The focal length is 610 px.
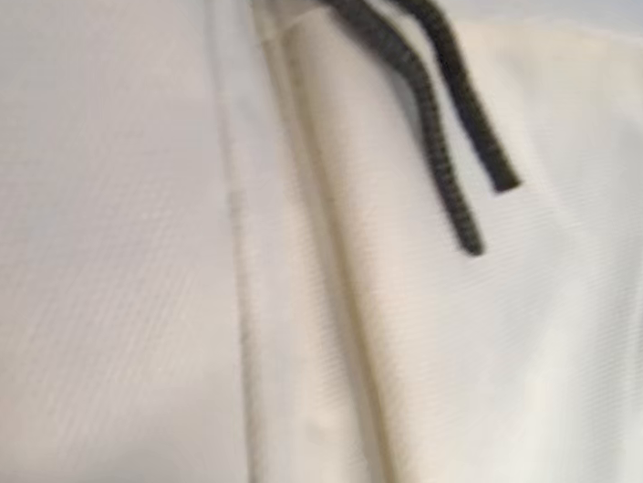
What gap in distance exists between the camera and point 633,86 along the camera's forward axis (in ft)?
0.639

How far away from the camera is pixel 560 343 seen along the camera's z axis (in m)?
0.170

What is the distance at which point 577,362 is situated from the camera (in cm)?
17.6

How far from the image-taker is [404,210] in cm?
12.5

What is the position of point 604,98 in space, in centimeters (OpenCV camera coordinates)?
(7.1, -3.5, 18.6)

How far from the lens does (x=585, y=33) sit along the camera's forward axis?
175 millimetres

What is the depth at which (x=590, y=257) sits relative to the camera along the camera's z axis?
0.594 ft

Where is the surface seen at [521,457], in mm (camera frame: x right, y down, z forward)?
(44, 47, 159)

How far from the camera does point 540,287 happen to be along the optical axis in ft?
0.542

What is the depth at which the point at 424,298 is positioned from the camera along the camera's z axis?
5.14 inches

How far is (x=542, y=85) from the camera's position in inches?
6.67

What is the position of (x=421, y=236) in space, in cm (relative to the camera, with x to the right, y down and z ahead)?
(1.8, -0.1, 12.9)
